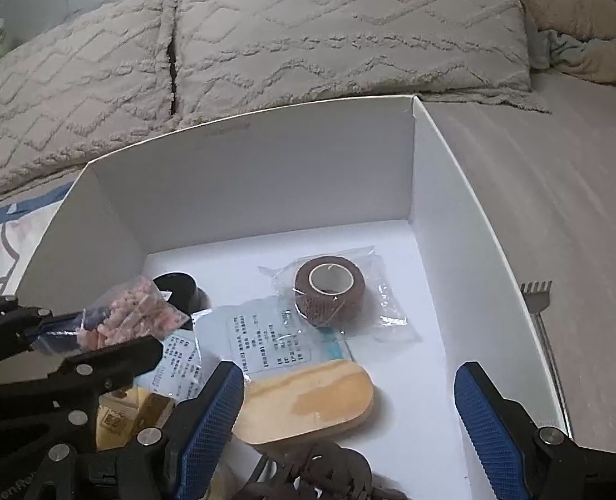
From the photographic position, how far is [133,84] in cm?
53.1

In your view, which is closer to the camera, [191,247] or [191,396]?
[191,396]

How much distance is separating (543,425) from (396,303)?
158 mm

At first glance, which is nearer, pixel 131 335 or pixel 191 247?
pixel 131 335

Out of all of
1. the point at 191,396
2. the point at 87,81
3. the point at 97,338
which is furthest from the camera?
the point at 87,81

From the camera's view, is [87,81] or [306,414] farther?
[87,81]

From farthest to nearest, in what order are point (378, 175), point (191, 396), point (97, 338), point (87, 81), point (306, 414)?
point (87, 81) → point (378, 175) → point (191, 396) → point (306, 414) → point (97, 338)

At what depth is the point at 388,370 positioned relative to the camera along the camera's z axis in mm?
199

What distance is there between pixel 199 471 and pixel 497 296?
115mm

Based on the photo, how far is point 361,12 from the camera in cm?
46.8

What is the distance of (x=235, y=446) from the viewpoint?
180 millimetres

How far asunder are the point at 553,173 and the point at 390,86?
0.920 feet

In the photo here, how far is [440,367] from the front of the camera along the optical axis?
0.635 feet

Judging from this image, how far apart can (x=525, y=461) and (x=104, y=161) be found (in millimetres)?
305

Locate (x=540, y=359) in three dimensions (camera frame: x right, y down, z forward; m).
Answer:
(0.067, 0.031, 0.080)

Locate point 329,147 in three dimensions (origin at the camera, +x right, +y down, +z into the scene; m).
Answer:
(0.014, -0.073, 0.237)

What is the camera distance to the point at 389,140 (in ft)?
0.75

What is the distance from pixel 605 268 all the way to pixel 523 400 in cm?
24.5

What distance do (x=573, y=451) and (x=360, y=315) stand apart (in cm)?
17.4

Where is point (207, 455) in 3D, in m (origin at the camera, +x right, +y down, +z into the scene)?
(-0.028, 0.053, 0.077)

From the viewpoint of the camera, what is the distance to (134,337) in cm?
15.0

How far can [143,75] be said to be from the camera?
0.54 meters

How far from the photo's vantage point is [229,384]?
0.10m
